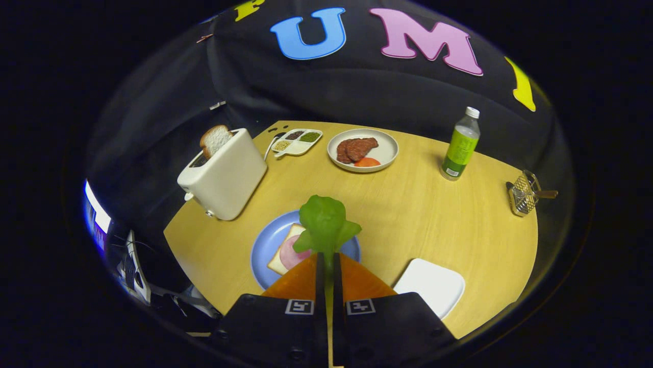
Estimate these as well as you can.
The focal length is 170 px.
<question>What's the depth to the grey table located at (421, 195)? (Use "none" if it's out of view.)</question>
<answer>none</answer>
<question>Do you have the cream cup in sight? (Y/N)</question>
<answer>N</answer>
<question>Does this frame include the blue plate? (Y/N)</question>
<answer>Y</answer>
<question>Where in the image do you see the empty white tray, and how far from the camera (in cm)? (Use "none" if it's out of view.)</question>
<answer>(431, 283), 20.9 cm</answer>
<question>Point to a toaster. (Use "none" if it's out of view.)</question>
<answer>(224, 176)</answer>
